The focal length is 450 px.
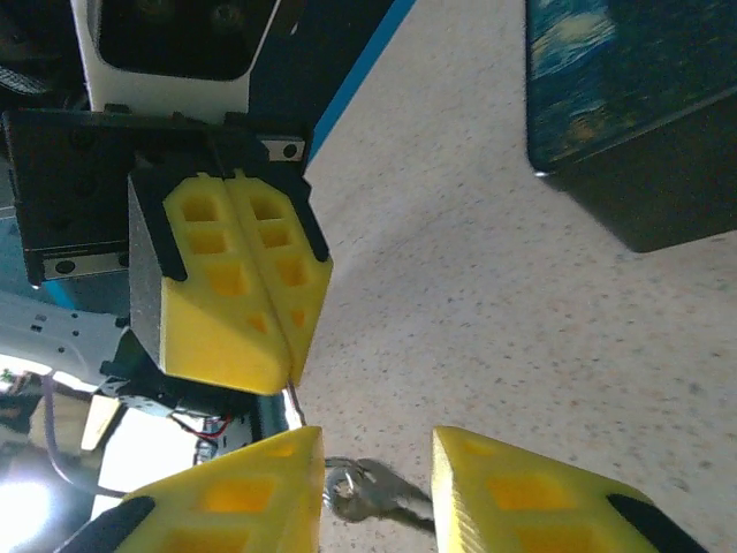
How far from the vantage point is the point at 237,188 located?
5.34 inches

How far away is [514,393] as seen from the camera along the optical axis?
24.9 centimetres

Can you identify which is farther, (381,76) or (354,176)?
(381,76)

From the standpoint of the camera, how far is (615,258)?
232 mm

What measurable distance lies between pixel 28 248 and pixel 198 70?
0.254 ft

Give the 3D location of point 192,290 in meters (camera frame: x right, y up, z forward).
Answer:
(-0.044, -0.002, 0.112)

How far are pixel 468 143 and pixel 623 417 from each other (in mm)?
241

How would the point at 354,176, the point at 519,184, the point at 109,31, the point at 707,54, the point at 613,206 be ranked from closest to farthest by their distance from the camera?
the point at 109,31, the point at 707,54, the point at 613,206, the point at 519,184, the point at 354,176

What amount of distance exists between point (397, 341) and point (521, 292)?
108mm

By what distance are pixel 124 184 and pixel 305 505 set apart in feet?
0.385

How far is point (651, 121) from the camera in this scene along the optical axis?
0.148 meters

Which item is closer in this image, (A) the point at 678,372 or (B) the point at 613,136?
(B) the point at 613,136

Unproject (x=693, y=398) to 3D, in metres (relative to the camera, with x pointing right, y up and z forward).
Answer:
(0.133, -0.048, 0.183)

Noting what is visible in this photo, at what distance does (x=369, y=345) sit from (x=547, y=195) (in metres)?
0.178

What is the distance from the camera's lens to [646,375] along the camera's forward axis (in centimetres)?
20.0

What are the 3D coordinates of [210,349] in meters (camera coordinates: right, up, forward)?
(-0.042, -0.018, 0.118)

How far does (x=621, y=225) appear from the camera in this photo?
0.660 feet

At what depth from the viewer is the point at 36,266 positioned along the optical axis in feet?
0.492

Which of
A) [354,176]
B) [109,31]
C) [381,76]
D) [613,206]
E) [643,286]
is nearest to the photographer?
[109,31]

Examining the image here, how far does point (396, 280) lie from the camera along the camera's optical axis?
37.3 cm

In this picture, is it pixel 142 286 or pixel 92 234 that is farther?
pixel 92 234

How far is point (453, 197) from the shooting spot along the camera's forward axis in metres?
0.354

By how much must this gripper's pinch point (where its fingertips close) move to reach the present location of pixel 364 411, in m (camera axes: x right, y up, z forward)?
(-0.006, -0.065, 0.251)

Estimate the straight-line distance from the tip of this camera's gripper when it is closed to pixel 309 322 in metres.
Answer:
0.044

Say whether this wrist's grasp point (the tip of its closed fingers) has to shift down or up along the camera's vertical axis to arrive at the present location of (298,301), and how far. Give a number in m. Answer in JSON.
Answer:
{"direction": "up", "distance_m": 0.029}

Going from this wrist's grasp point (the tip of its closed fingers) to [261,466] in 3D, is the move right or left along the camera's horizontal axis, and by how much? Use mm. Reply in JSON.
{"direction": "left", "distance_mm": 19}
